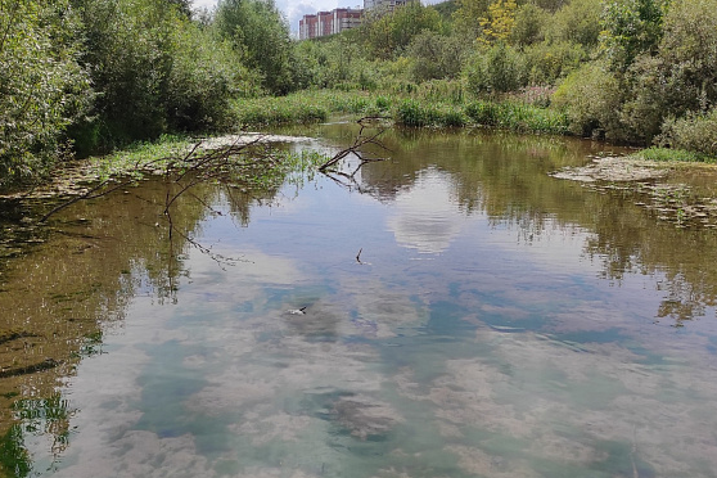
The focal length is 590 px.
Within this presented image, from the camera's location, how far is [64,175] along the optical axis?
13990 millimetres

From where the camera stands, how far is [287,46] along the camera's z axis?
44919 millimetres

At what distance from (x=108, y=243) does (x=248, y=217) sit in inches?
109

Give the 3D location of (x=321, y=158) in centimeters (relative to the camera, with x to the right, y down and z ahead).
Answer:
(-111, -246, 1813)

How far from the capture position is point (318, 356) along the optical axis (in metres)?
5.46

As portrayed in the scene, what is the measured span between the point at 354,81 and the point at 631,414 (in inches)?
1973

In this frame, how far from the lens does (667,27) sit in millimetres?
20924

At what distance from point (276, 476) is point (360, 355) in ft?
5.83

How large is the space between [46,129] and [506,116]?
2442 centimetres

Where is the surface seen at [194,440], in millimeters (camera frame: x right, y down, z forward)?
(-1150, 1415, 4201)

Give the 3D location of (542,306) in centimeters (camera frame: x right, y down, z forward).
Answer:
(209, 76, 662)

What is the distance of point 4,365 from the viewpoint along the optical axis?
5.21 m

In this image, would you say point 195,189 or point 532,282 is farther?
point 195,189

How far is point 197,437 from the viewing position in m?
4.23

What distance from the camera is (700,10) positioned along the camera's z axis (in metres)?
19.7

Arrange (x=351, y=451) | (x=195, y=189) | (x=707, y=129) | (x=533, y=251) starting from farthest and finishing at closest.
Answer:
(x=707, y=129), (x=195, y=189), (x=533, y=251), (x=351, y=451)

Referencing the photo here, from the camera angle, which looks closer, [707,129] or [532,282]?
[532,282]

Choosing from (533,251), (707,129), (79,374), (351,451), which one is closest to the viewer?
(351,451)

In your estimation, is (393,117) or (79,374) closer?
(79,374)

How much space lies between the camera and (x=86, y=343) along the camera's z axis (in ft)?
18.8

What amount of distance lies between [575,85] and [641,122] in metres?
5.93

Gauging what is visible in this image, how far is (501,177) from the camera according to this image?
1593 cm

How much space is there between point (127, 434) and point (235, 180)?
37.3 feet
